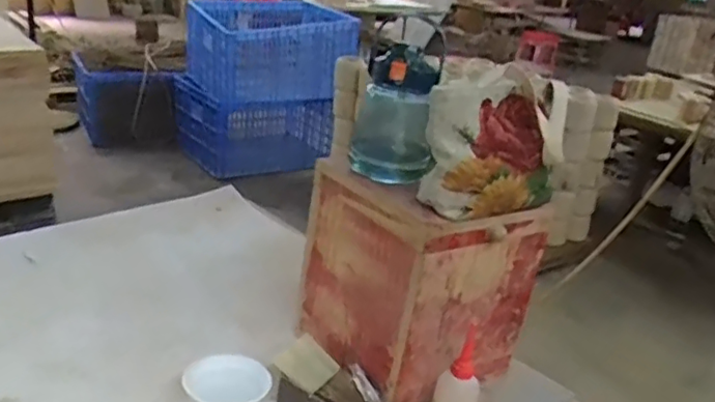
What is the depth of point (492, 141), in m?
0.751
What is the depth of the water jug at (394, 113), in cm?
85.2
